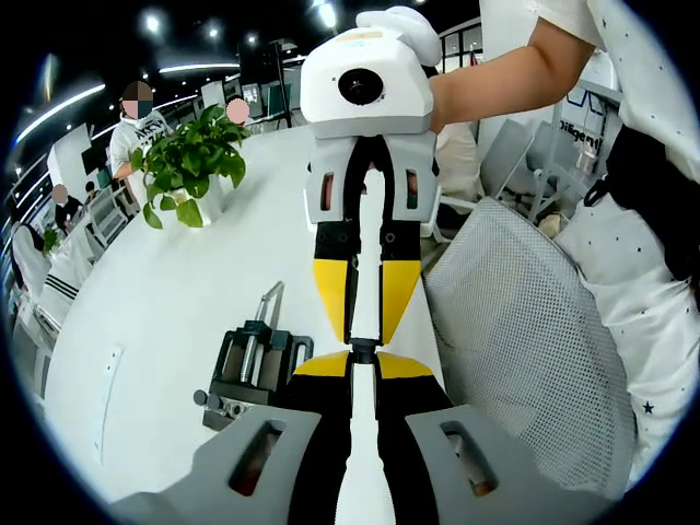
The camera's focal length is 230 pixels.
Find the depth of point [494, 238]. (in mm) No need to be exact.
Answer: 239 mm.
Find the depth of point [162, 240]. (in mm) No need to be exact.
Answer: 514 mm.
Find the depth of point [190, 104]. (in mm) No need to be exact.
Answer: 3726 mm.
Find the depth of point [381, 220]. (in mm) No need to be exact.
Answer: 485 mm.
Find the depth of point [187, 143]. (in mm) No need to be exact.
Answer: 392 mm.
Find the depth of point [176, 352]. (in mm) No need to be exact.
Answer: 266 mm.
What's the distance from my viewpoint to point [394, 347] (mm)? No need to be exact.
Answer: 279 mm.
